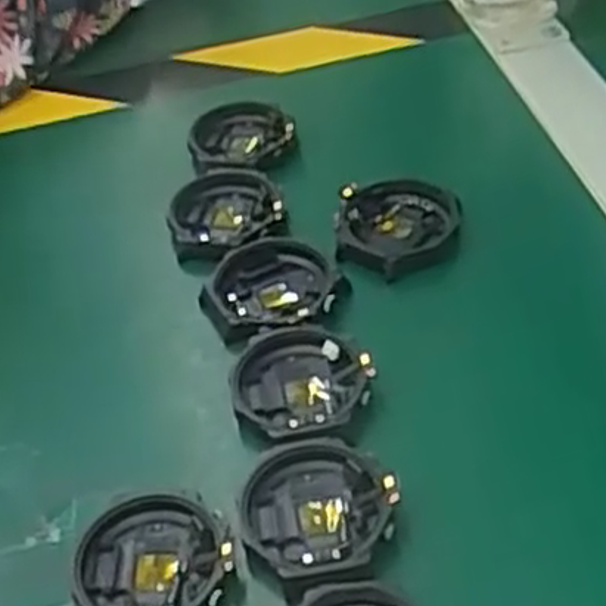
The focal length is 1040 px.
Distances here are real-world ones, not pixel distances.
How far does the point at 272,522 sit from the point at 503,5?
319 mm

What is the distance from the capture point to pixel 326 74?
1.779 ft

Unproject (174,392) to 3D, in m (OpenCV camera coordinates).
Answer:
(-0.047, 0.033, 0.384)

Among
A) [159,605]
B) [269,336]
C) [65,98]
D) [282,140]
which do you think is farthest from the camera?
[65,98]

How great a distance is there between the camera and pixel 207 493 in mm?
344

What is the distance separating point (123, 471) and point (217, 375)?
5.0 cm

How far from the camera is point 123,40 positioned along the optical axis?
0.571 m

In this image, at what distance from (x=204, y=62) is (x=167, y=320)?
0.199 m

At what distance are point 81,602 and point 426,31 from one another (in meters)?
0.367

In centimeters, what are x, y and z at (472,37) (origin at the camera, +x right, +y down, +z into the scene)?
(8.8, -13.8, 53.9)

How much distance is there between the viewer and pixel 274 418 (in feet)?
1.207

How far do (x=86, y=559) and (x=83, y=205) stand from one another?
9.20 inches

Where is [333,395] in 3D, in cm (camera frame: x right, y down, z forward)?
(1.1, 3.3, 37.0)

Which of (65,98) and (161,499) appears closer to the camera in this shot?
(161,499)

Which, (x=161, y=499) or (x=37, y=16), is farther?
(x=37, y=16)

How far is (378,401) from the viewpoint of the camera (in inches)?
14.83

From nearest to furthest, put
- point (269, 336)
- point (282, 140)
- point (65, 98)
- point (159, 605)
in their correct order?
point (159, 605) → point (269, 336) → point (282, 140) → point (65, 98)

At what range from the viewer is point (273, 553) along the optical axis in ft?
1.071

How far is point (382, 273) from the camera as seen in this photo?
0.411 m

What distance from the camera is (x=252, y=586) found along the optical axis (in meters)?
0.341

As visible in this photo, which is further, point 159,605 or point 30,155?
point 30,155

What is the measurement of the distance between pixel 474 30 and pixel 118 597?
0.358 metres

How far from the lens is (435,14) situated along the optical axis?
1.854ft
